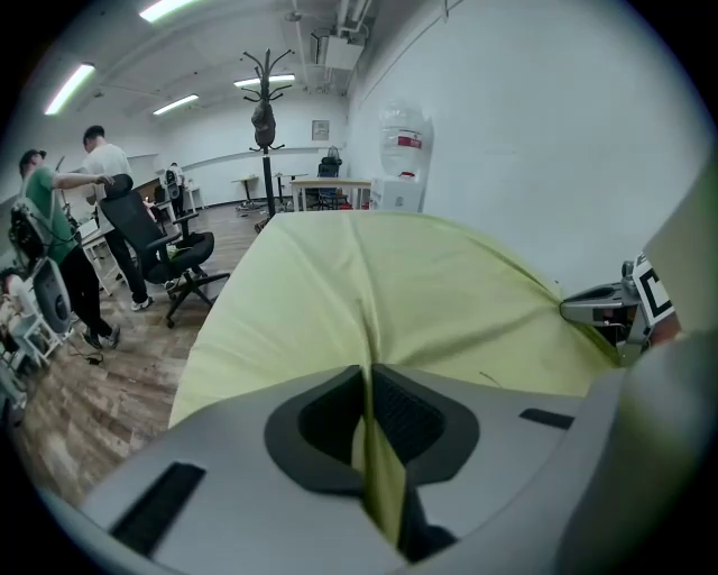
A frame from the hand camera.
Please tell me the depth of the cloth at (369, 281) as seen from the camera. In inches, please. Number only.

7.0

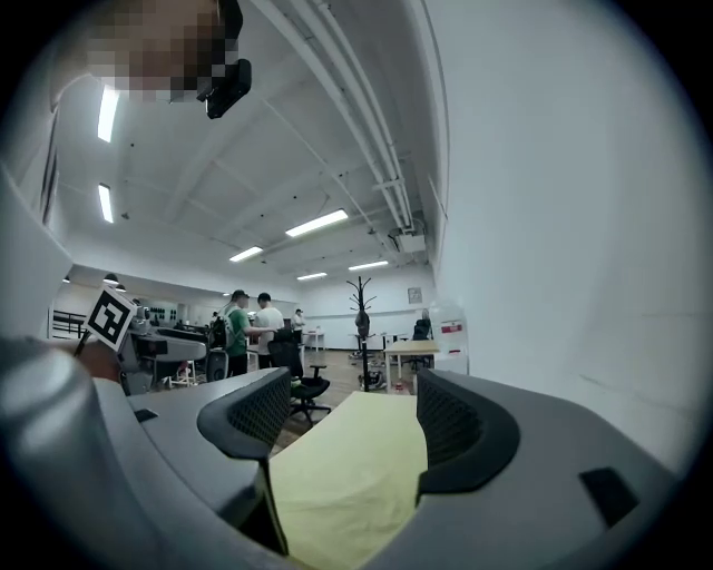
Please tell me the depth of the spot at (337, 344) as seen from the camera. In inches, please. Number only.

245.1

